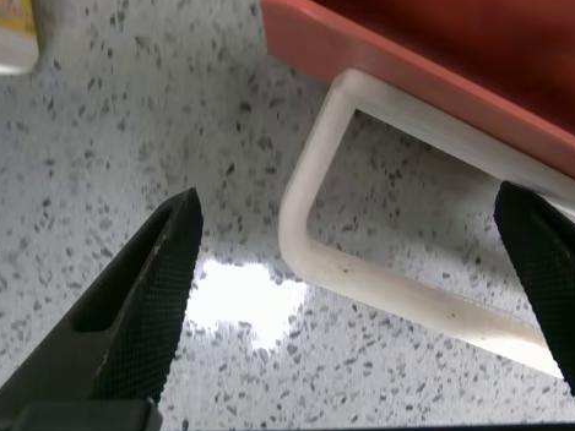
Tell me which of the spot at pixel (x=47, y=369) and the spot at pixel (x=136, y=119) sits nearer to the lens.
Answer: spot at pixel (x=47, y=369)
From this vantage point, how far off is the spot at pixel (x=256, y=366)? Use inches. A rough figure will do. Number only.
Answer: 6
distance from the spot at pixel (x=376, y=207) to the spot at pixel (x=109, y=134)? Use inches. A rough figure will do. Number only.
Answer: 4
